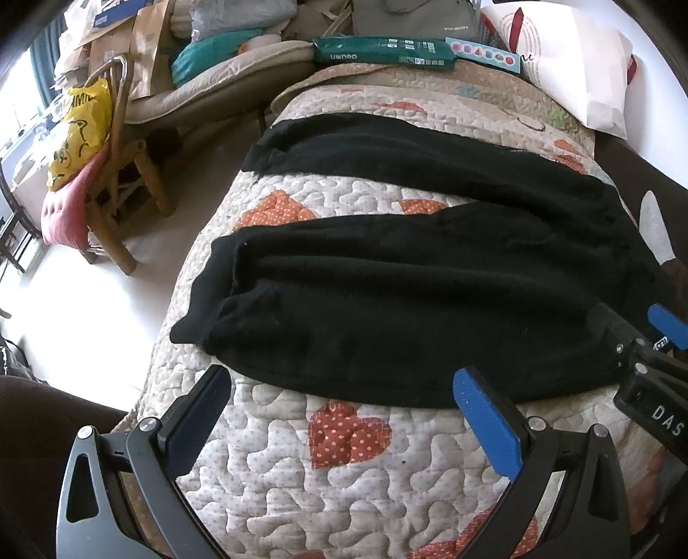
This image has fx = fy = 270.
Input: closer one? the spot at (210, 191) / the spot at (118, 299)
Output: spot at (118, 299)
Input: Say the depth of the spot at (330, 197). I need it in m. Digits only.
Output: 0.232
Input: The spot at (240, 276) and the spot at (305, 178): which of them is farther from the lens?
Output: spot at (305, 178)
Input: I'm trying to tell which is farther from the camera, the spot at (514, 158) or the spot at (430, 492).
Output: spot at (514, 158)
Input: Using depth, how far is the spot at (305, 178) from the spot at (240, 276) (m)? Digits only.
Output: 0.135
